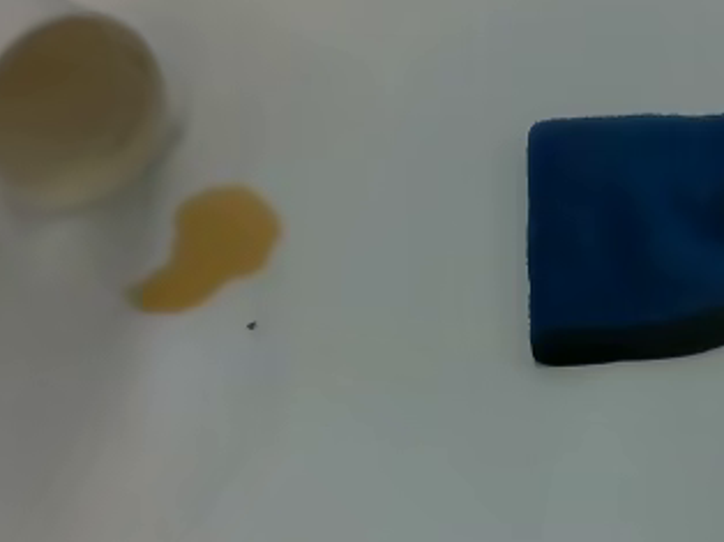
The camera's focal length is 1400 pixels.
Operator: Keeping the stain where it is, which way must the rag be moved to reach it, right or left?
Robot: left
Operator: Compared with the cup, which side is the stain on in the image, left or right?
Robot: right
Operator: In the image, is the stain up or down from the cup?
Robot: down
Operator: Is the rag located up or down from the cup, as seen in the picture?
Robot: down
